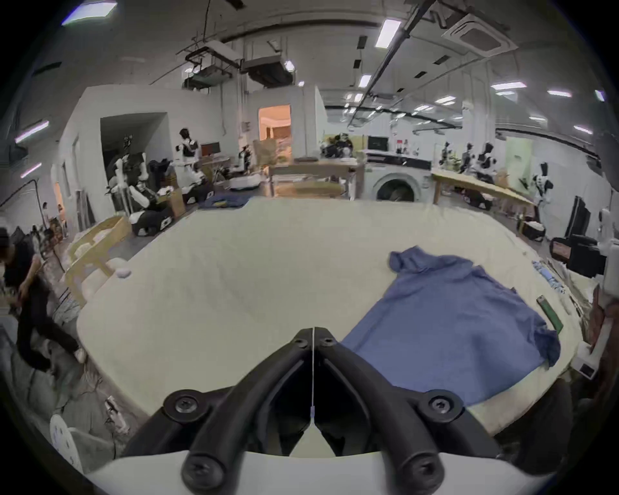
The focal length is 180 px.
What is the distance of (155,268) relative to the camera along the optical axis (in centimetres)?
46.2

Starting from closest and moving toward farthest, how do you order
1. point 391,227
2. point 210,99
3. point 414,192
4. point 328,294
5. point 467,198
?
point 328,294 → point 391,227 → point 414,192 → point 467,198 → point 210,99

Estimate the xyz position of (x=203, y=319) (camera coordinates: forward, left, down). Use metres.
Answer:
(0.324, 0.222, 0.150)

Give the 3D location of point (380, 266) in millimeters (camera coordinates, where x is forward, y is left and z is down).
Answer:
(477, -192, 50)

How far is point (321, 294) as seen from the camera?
0.395 m

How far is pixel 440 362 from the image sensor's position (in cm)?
22.9

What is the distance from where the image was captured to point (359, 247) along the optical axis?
0.561 metres

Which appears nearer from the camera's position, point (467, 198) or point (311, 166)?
point (311, 166)

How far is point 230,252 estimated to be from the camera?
1.770 ft

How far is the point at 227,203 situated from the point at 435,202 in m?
1.655

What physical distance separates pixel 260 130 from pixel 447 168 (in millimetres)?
6569

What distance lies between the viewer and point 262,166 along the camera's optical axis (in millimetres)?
1459

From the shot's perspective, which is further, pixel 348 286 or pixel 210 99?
pixel 210 99

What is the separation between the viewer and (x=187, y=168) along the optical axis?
2.831m

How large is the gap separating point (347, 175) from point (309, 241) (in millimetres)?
1156

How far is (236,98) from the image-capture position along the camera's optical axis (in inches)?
163.54

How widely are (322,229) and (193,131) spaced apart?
542.4cm

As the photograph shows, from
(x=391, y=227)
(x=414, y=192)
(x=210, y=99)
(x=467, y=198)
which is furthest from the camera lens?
(x=210, y=99)

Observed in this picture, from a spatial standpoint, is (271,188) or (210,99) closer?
(271,188)

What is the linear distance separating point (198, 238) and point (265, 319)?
1.580ft

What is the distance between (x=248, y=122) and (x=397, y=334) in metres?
6.868

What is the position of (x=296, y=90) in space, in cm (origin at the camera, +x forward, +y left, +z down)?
(449.3, 44.8, -510.0)

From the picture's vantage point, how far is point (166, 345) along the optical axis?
0.256 meters
